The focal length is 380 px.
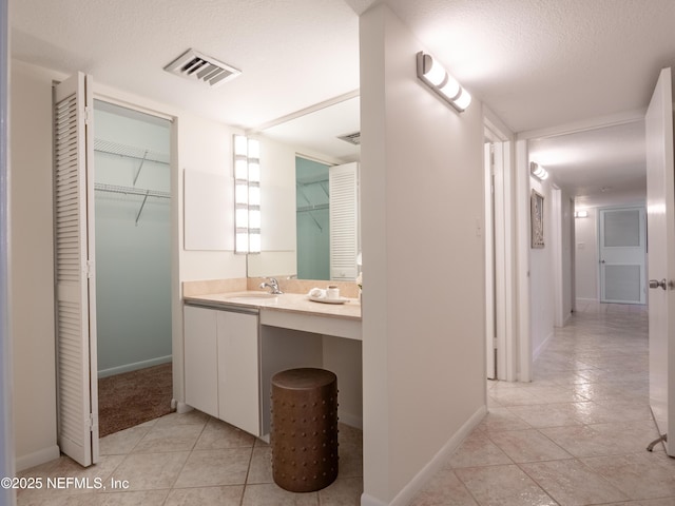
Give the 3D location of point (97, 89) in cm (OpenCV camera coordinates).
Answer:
(-145, -99, 229)

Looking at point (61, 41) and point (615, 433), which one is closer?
point (61, 41)

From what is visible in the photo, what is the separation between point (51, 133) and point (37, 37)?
513 mm

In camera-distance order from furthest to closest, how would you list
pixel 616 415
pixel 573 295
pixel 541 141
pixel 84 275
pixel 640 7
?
pixel 573 295, pixel 541 141, pixel 616 415, pixel 84 275, pixel 640 7

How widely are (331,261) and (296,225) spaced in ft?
1.48

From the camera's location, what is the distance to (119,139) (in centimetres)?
354

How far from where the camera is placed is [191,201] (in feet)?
8.96

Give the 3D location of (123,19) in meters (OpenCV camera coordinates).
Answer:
(-0.95, -1.04, 1.68)

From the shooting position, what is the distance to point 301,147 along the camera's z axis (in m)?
2.89

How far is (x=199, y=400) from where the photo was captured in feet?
8.25

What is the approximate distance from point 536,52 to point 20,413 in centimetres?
327

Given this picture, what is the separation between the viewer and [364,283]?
1.59 m

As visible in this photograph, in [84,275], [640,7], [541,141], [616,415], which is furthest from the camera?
[541,141]

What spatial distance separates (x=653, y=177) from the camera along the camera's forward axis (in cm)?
230

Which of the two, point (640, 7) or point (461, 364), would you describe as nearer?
point (640, 7)

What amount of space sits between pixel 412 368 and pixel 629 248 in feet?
26.9

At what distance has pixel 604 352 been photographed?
4.15m

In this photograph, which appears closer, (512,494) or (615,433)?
(512,494)

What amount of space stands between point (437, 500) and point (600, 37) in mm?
2273

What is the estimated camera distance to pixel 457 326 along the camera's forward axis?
2.16 metres

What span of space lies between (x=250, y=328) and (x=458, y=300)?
3.94ft

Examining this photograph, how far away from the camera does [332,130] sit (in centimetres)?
264

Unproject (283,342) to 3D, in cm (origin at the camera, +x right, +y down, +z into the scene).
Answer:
(-33, 54, 228)
